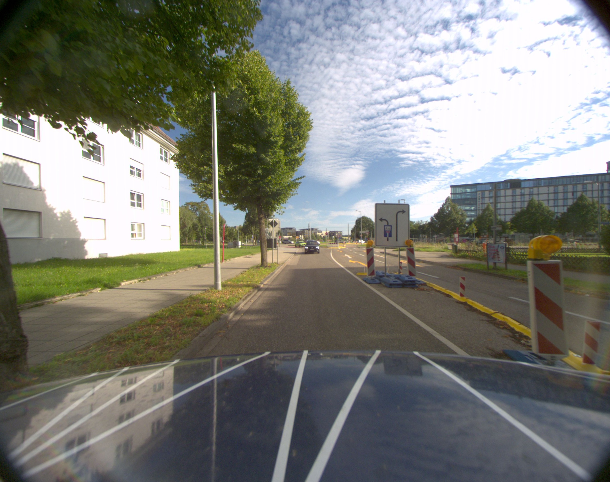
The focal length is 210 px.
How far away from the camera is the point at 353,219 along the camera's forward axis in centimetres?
794

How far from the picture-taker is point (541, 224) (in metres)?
57.9

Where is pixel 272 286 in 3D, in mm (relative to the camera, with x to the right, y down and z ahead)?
(-1292, 1633, 8133)

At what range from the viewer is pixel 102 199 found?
51.3ft

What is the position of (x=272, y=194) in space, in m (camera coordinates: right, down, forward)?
(-1.75, -2.53, 11.08)

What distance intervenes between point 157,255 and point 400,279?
61.9ft

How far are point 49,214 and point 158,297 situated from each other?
1265 centimetres

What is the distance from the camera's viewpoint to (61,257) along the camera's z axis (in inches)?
507

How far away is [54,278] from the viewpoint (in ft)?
25.7

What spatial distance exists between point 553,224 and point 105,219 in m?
89.6

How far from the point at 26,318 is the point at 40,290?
107 inches

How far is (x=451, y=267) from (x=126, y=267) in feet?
56.7

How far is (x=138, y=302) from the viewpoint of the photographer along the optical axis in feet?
18.2

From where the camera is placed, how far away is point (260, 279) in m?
9.17

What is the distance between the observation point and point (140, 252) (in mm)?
18963

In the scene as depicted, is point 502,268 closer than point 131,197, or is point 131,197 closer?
point 502,268

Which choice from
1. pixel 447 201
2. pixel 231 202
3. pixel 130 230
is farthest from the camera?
pixel 447 201

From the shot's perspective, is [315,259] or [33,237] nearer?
[33,237]

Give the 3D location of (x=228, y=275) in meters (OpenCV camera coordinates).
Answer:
(-3.58, 1.49, 9.88)

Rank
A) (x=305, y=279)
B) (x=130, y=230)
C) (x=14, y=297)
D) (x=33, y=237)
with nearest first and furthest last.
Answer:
(x=14, y=297) < (x=305, y=279) < (x=33, y=237) < (x=130, y=230)

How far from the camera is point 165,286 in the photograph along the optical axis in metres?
7.42

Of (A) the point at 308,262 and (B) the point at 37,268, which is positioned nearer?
(B) the point at 37,268

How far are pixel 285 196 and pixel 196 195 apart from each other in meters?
4.03
